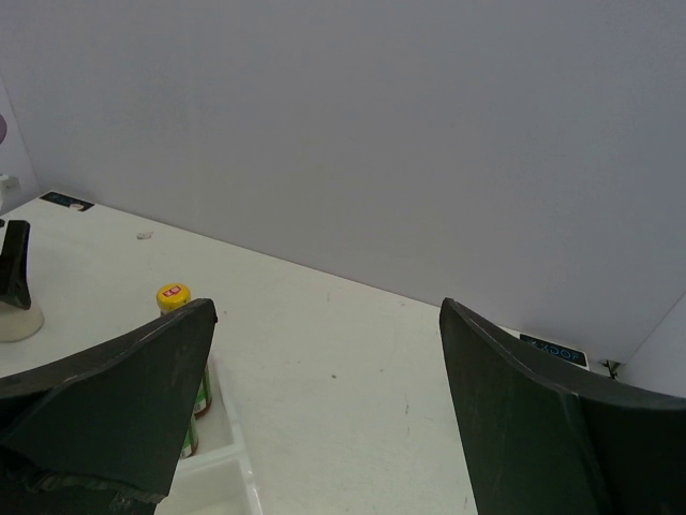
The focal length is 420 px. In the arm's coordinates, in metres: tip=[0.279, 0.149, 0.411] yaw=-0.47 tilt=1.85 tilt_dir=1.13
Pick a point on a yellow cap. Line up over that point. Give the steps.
Yellow cap: pixel (173, 295)
Spot straight below the gripper: below the picture
Offset right in the picture ≈ -0.147 m
Offset up in the picture ≈ 0.215 m
Picture right, in the arm's axes = (cos(yaw), sin(yaw)) = (cos(-0.47), sin(-0.47)) = (0.892, -0.453)
Picture up, in the arm's axes = (-sin(yaw), cos(yaw)) = (0.453, 0.892)
Move = offset right · picture right + offset up · picture up = -0.147 · (0.892, -0.453) + 0.215 · (0.453, 0.892) = (-0.034, 0.258) m
Goal = tip + move = (0.279, 0.149) + (-0.034, 0.258) = (0.245, 0.407) m
Distance to move = √((-0.034)² + 0.258²) = 0.260 m
Lined up already (within 0.02 m)? 0.260 ≥ 0.02, so no
